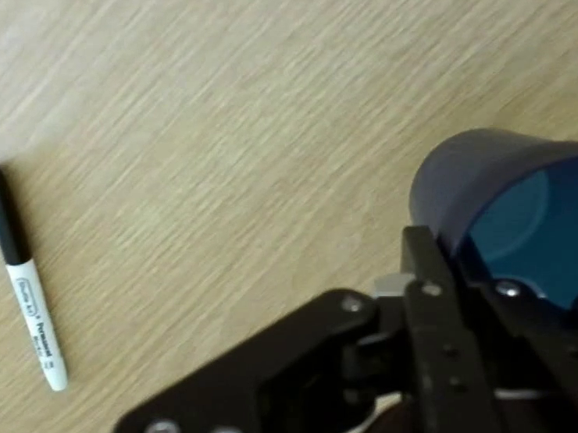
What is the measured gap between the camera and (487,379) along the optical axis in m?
0.090

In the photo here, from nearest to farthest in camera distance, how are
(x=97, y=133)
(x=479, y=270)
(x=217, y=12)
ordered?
(x=479, y=270) < (x=217, y=12) < (x=97, y=133)

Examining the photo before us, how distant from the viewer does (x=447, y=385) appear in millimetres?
88

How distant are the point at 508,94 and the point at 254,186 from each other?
0.126 metres

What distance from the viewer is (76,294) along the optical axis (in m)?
0.324

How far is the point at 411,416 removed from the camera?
9.1 centimetres

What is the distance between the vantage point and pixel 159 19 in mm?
251

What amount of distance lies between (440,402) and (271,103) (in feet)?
0.647

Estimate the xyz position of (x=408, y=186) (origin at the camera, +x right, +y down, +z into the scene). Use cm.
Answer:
(5.8, -1.5, 27.1)

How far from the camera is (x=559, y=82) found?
240 mm

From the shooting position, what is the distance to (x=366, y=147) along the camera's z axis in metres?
0.265

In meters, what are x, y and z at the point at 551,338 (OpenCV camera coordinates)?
(0.047, 0.022, 0.099)

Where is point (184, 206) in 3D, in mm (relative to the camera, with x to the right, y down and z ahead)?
(-51, -5, 291)

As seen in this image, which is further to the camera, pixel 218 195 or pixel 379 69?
pixel 218 195

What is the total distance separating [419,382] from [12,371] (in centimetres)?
32.8

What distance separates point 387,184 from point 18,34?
17.9cm

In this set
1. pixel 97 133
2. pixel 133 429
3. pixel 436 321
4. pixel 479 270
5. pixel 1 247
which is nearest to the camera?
pixel 133 429

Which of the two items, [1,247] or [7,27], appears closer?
[7,27]

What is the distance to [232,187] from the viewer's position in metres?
0.283

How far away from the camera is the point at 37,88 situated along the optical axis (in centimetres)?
27.3

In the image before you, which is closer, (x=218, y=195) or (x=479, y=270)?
(x=479, y=270)

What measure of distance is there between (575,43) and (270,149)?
0.466 feet

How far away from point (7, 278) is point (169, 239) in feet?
0.312
